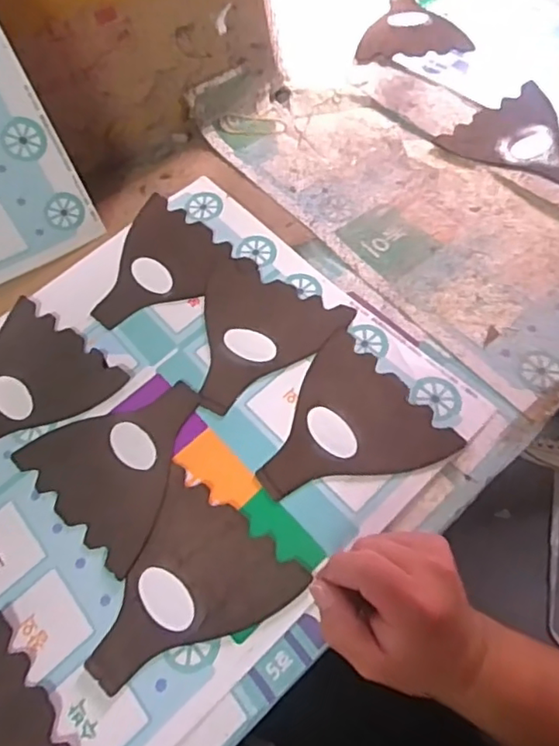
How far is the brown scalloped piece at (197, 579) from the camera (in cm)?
43.0
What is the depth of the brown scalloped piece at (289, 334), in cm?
54.8
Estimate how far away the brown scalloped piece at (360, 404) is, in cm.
48.4
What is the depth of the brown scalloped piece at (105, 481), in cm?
50.2
